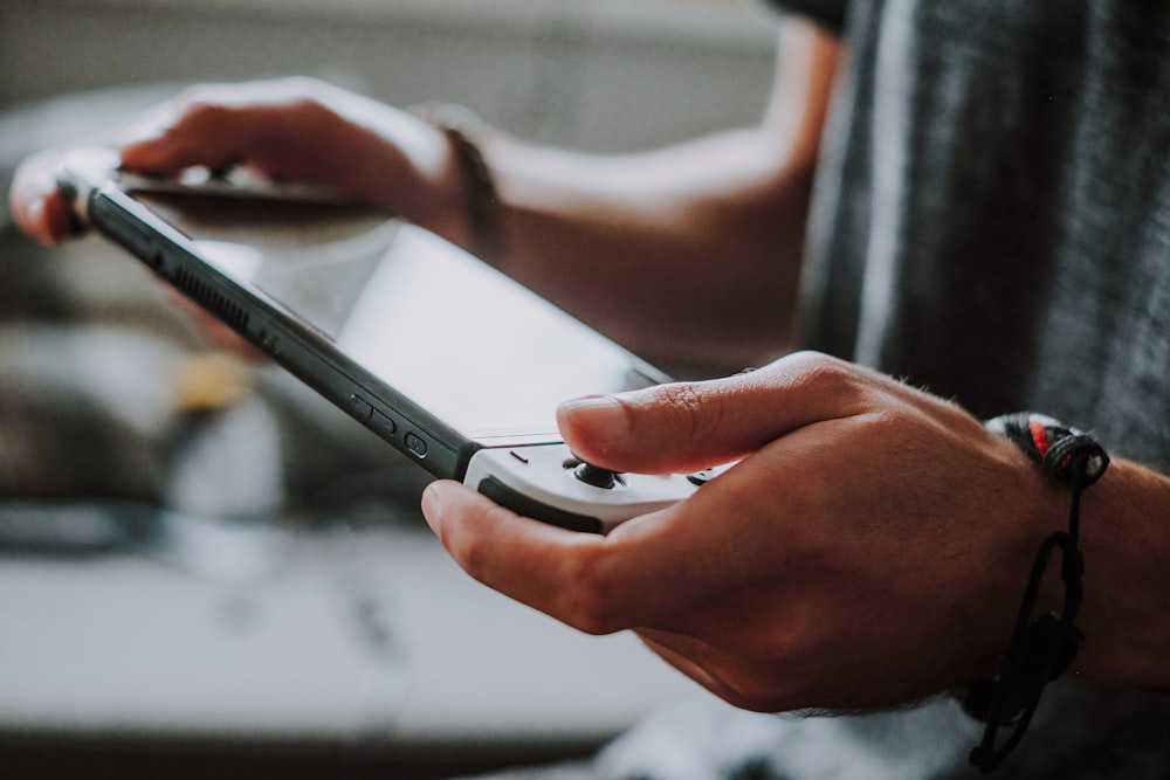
Q1. How far away from the viewer does the braided cord bracelet at (1051, 629) sit, in cm? Leave out the unit.
A1. 34.3

Q2. How far away from the viewer does the device screen at (407, 310) sit, in cm? Leave out the unit.
A2. 42.4

Q3. How far away from the viewer does the spot at (934, 476) sit, in cm? Leave out the unit.
A3. 33.2

Q4. How far away from the viewer does the spot at (1026, 578) sit, in cm? Leave out the unit.
A4. 35.0

